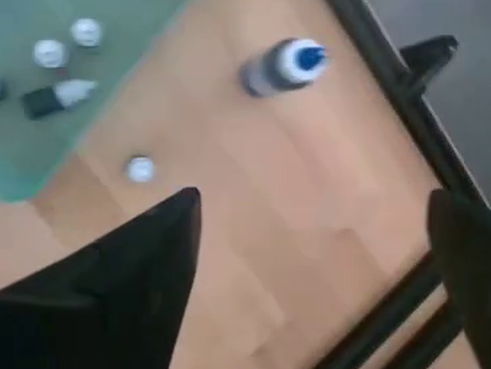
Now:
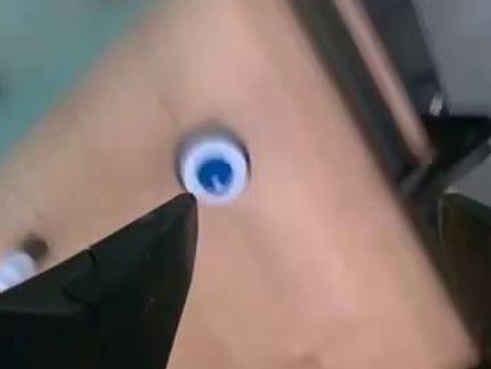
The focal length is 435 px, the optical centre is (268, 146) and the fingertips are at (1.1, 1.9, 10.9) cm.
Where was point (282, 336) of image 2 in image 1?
[325, 213]
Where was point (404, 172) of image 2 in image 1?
[398, 78]
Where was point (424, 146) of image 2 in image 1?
[406, 63]
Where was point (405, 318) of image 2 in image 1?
[409, 193]
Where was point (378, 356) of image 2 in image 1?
[394, 224]
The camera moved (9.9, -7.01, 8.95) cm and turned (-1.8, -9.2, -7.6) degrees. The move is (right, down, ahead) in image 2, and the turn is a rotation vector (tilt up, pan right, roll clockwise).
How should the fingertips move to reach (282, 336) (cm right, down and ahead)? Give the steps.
In image 1: (325, 213)
Lens distortion: small
Corrected for the turn = (325, 213) rotated by (1.8, 9.2, 7.6) degrees = (389, 213)
Parallax in y = 213 − 336 = -123 px
Pixels from centre = 213 − 146 = 67 px
Depth = (focal length × move down − pixels from centre × move ahead) / parallax = (435 × (-7.01) − 67 × 8.95) / (-123) = (-3049.35 − 599.65) / (-123) = -3649 / (-123) = 29.7 cm
Right of the camera = (x − centre x) × depth / focal length = (282 − 268) × 29.7 / 435 = 1.0 cm
Down from the camera = (y − centre y) × depth / focal length = (336 − 146) × 29.7 / 435 = 13.0 cm
From the fingertips = (right, down, depth) − fingertips = (1.0, 13.0, 29.7) − (1.1, 1.9, 10.9) = (-0.1, 11.1, 18.8) cm
Would closing now pinch that exact spot? no
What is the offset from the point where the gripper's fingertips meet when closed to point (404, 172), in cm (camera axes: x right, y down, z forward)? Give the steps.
In image 1: (398, 78)
Lens distortion: small
Corrected for the turn = (398, 78) rotated by (1.8, 9.2, 7.6) degrees = (489, 83)
Parallax in y = 83 − 172 = -89 px
Pixels from centre = 83 − 146 = -63 px
Depth = (focal length × move down − pixels from centre × move ahead) / parallax = (435 × (-7.01) − (-63) × 8.95) / (-89) = (-3049.35 − (-563.85)) / (-89) = -2485.5 / (-89) = 27.9 cm
Right of the camera = (x − centre x) × depth / focal length = (404 − 268) × 27.9 / 435 = 8.7 cm
Down from the camera = (y − centre y) × depth / focal length = (172 − 146) × 27.9 / 435 = 1.7 cm
From the fingertips = (right, down, depth) − fingertips = (8.7, 1.7, 27.9) − (1.1, 1.9, 10.9) = (7.6, -0.2, 17.0) cm
Would closing now pinch that exact spot? no
